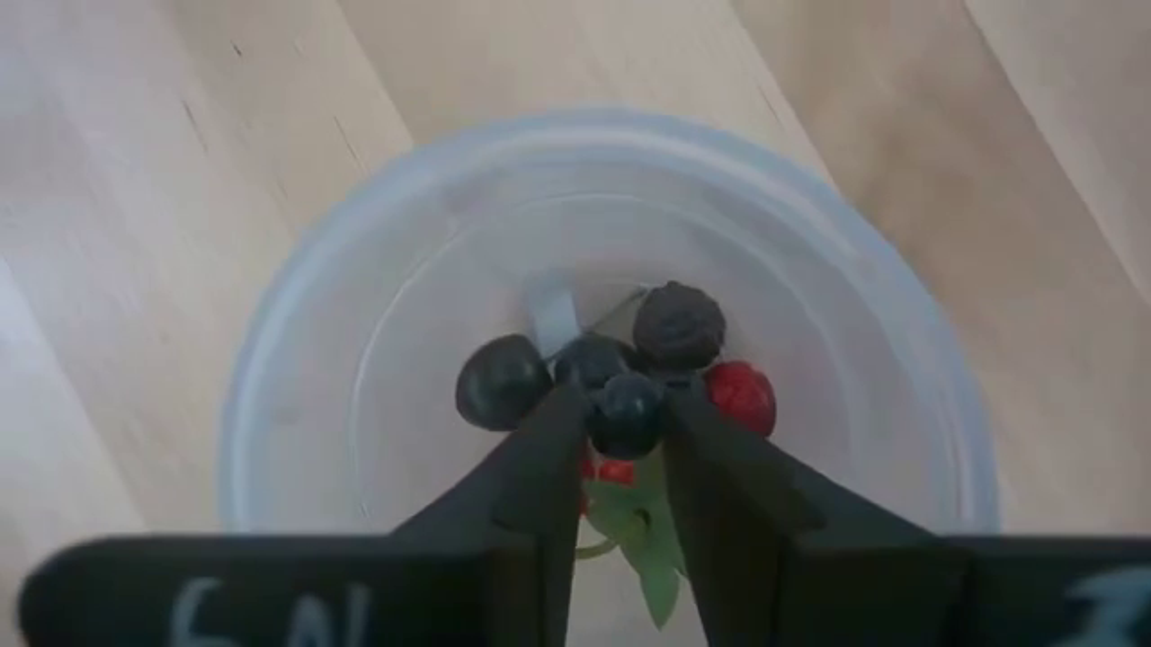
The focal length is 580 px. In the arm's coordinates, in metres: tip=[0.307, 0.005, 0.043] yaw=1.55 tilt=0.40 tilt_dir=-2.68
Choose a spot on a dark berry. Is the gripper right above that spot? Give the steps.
Dark berry: at (626, 417)
Going straight down, the gripper lands at: (633, 419)
Error right in the image ≈ -0.001 m
Error up in the image ≈ 0.001 m
Image right, in the arm's axes = (cos(yaw), sin(yaw)) = (cos(1.55), sin(1.55)) = (0.021, 1.000)
Image up, in the arm's axes = (-sin(yaw), cos(yaw)) = (-1.000, 0.021)
Move = error right · image right + error up · image up = -0.001 · (0.021, 1.000) + 0.001 · (-1.000, 0.021) = (-0.001, -0.001) m
Target = tip + move = (0.307, 0.005) + (-0.001, -0.001) = (0.306, 0.004) m
Length of the move = √((-0.001)² + (-0.001)²) = 0.001 m
Lined up (within 0.02 m)? 0.001 < 0.02, so yes
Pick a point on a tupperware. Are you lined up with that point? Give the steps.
Tupperware: at (432, 306)
Going straight down, the gripper lands at: (633, 419)
Error right in the image ≈ -0.062 m
Error up in the image ≈ 0.023 m
Image right, in the arm's axes = (cos(yaw), sin(yaw)) = (cos(1.55), sin(1.55)) = (0.021, 1.000)
Image up, in the arm's axes = (-sin(yaw), cos(yaw)) = (-1.000, 0.021)
Move = error right · image right + error up · image up = -0.062 · (0.021, 1.000) + 0.023 · (-1.000, 0.021) = (-0.024, -0.062) m
Target = tip + move = (0.307, 0.005) + (-0.024, -0.062) = (0.283, -0.057) m
Length of the move = √((-0.024)² + (-0.062)²) = 0.066 m
Lined up (within 0.02 m)? 0.066 ≥ 0.02, so no
